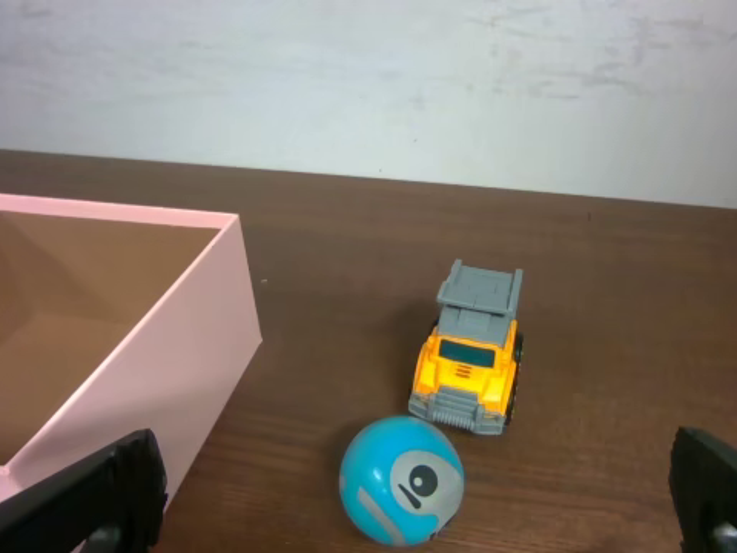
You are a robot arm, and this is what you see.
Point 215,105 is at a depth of 623 millimetres.
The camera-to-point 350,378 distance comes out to 340 millimetres.
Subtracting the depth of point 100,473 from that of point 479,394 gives 194 millimetres.
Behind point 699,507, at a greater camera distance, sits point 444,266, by 373 millimetres.
